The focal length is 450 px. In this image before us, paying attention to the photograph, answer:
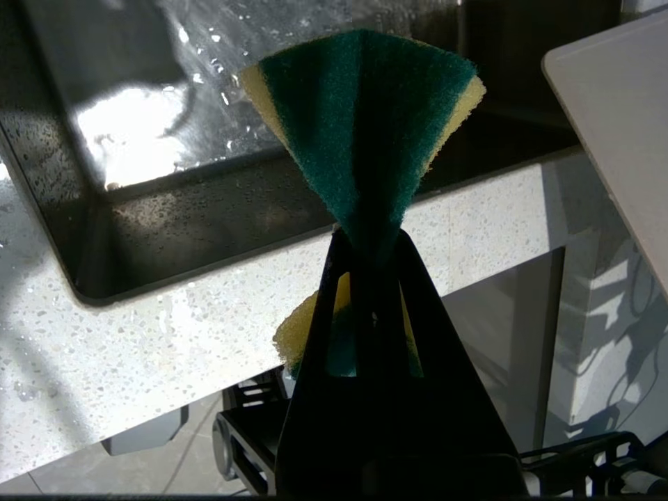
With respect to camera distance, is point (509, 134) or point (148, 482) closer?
point (509, 134)

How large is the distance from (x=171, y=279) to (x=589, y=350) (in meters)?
0.50

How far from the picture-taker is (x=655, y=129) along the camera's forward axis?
35.0 centimetres

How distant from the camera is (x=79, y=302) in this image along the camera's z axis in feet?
0.92

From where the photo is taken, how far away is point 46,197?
0.932 feet

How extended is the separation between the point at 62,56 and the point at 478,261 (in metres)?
0.42

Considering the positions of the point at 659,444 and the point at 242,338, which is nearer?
the point at 242,338

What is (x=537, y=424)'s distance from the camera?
2.105 ft

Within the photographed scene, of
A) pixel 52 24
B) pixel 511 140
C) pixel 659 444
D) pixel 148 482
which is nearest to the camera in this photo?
pixel 52 24

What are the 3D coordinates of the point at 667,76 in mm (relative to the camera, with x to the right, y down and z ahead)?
(268, -140, 362)

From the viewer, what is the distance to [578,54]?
13.71 inches

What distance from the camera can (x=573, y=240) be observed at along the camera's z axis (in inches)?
18.59

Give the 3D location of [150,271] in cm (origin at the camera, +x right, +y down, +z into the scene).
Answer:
(-13.3, 1.5, 32.6)

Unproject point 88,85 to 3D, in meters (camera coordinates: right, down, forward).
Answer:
(-0.229, -0.153, 0.417)

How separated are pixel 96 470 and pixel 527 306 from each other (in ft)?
3.49

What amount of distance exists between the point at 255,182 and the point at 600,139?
12.07 inches

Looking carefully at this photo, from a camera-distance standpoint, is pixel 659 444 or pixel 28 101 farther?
pixel 659 444

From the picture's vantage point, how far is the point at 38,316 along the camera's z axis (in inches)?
10.78

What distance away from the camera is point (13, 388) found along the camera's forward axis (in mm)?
281

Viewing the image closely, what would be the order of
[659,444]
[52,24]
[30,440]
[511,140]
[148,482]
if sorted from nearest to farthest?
1. [30,440]
2. [52,24]
3. [511,140]
4. [659,444]
5. [148,482]

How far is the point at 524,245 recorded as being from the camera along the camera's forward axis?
44.3 cm

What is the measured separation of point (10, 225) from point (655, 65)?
47.5 cm

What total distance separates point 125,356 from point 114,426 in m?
0.06
